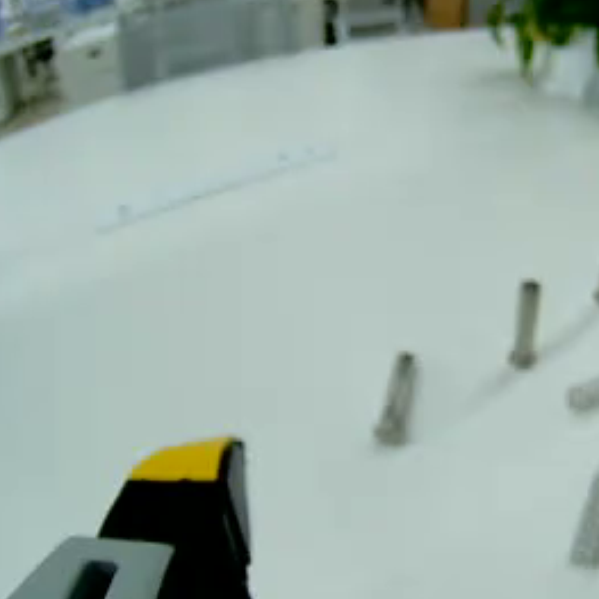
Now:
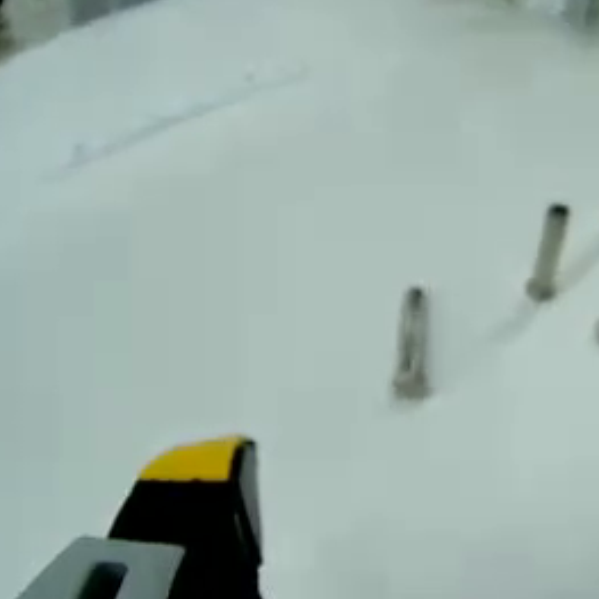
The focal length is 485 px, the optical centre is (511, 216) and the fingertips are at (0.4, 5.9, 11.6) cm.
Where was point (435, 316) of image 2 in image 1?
[422, 379]
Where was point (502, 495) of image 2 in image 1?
[461, 536]
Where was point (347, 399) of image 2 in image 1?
[332, 443]
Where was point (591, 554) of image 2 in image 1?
out of view
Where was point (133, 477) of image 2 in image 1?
[123, 479]
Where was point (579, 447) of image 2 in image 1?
[537, 500]
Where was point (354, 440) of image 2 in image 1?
[336, 479]
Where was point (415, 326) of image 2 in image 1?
[402, 387]
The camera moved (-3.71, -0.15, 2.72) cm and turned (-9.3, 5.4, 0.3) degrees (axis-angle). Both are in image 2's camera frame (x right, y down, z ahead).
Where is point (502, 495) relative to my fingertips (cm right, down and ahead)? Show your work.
Match in image 1: (461, 536)
Lens distortion: too large to triangulate
Depth by eye ≈ 17.5 cm
Right of the camera ≈ -0.4 cm
Down from the camera ≈ 11.4 cm
Offset = (right, down, depth) − fingertips = (-0.4, 11.4, 17.5) − (0.4, 5.9, 11.6) = (-0.8, 5.5, 5.9) cm
If I closed now, would that point be between the fingertips? no
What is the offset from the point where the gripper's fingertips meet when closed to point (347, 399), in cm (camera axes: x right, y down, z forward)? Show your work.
Match in image 1: (332, 443)
Lens distortion: too large to triangulate
Depth by eye ≈ 20.0 cm
Right of the camera ≈ -7.4 cm
Down from the camera ≈ 8.3 cm
Offset = (right, down, depth) − fingertips = (-7.4, 8.3, 20.0) − (0.4, 5.9, 11.6) = (-7.8, 2.4, 8.4) cm
If I closed now, would that point be between the fingertips? no
